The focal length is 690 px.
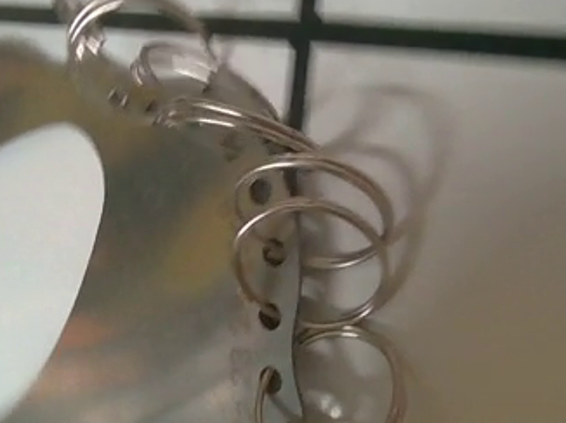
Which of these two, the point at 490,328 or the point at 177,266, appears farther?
the point at 177,266

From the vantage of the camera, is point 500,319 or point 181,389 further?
point 181,389

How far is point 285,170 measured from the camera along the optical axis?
0.343 feet

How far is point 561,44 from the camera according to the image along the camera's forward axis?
3.26 inches

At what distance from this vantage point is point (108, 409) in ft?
0.43

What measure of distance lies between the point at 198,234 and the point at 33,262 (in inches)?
1.95

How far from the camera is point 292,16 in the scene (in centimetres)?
10.4

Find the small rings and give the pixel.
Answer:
(323, 240)

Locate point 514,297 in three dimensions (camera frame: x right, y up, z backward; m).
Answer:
(0.030, -0.011, -0.089)

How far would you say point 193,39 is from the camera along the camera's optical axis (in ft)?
0.38

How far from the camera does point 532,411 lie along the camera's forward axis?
0.09 m

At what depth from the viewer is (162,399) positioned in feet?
0.40

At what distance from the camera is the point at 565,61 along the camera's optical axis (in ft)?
0.27

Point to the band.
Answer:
[174, 307]

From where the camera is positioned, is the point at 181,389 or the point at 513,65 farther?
the point at 181,389

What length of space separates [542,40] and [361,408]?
58 mm

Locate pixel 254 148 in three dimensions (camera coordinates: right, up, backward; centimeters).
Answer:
(-0.4, 1.0, -10.7)

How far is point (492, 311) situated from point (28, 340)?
0.339 feet

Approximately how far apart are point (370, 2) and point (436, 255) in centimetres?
3.7
